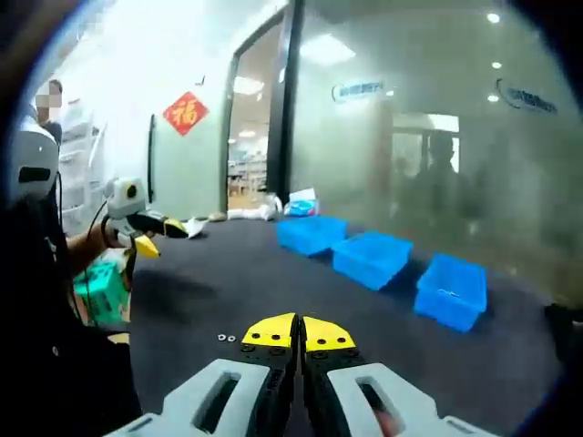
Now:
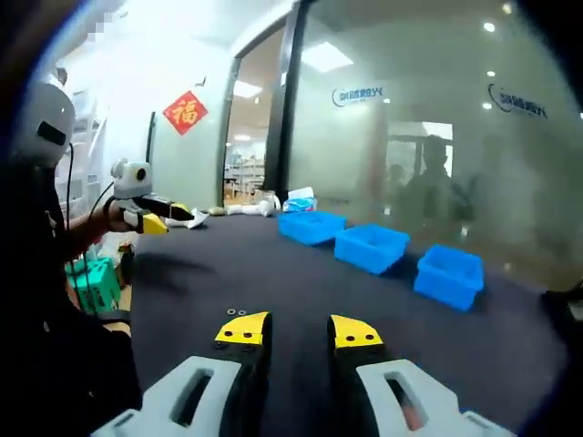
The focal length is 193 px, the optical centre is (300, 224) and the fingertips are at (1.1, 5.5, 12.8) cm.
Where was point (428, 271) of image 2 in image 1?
[429, 292]
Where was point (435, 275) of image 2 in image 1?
[436, 296]
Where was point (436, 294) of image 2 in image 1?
[438, 315]
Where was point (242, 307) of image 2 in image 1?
[239, 323]
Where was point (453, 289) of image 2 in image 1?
[454, 311]
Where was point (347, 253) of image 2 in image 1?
[345, 268]
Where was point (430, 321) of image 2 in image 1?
[431, 343]
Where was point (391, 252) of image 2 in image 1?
[391, 266]
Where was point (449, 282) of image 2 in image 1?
[451, 304]
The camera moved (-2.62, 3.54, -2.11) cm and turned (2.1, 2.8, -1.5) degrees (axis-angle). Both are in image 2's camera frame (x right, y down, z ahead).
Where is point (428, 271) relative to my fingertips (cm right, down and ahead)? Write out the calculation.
Same point in image 1: (429, 292)
Lens distortion: too large to triangulate
Depth by eye ≈ 24.2 cm
Right of the camera ≈ 19.6 cm
Down from the camera ≈ 7.3 cm
Offset = (right, down, depth) - fingertips = (19.6, 7.3, 24.2) - (1.1, 5.5, 12.8) = (18.5, 1.8, 11.4) cm
Between the fingers? no
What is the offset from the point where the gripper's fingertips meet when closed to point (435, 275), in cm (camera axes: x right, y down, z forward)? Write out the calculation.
Same point in image 1: (436, 296)
Lens distortion: too large to triangulate
Depth by eye ≈ 23.3 cm
Right of the camera ≈ 20.5 cm
Down from the camera ≈ 7.8 cm
Offset = (right, down, depth) - fingertips = (20.5, 7.8, 23.3) - (1.1, 5.5, 12.8) = (19.4, 2.3, 10.5) cm
Between the fingers? no
